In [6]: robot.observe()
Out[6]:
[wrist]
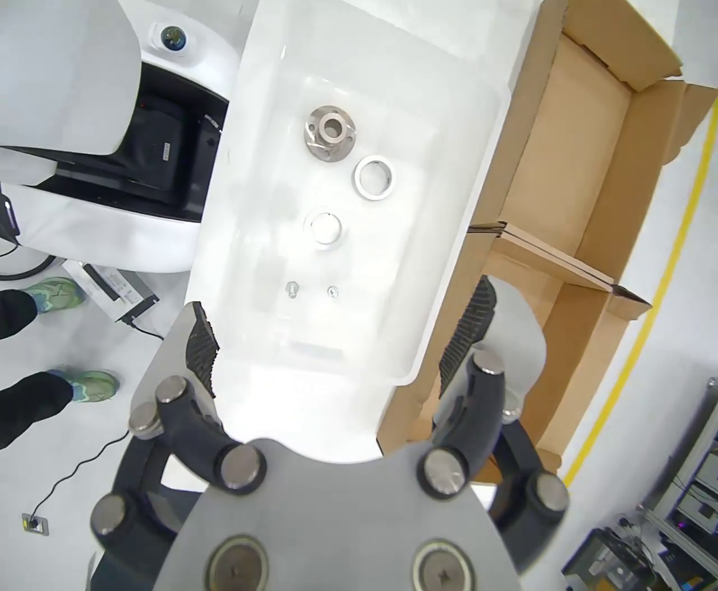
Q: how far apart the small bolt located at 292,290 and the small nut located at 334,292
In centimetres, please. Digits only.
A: 5.0
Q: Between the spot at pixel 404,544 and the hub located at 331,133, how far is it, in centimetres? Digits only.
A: 31.2
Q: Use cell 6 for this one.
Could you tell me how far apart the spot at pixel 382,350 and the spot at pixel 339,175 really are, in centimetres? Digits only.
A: 22.8
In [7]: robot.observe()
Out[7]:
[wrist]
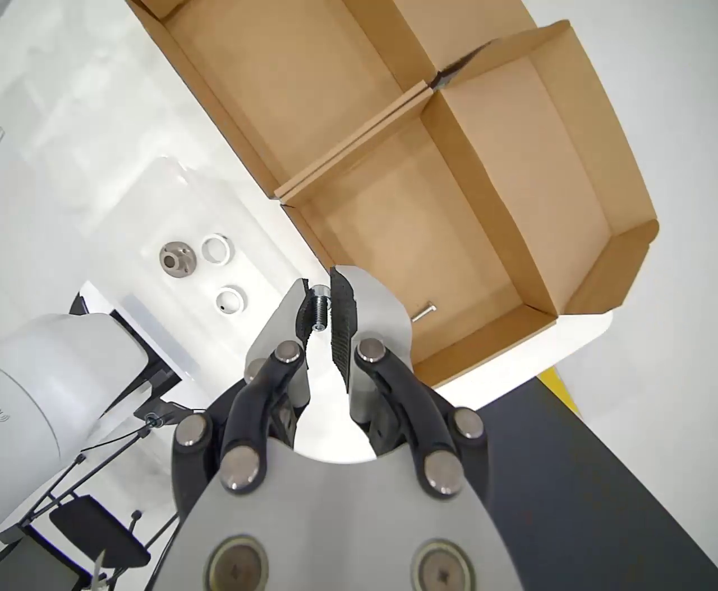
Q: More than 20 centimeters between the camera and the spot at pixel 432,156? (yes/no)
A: Yes.
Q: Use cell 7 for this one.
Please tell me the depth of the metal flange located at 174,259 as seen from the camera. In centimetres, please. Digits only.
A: 39.2
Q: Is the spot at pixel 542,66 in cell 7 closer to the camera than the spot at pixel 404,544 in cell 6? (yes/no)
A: No.
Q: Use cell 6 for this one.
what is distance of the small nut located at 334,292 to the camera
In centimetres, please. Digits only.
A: 33.0
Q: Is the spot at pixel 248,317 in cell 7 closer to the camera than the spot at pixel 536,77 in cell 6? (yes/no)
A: No.
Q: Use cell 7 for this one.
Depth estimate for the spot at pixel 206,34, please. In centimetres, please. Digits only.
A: 33.0
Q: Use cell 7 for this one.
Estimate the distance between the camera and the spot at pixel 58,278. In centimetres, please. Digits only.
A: 47.0
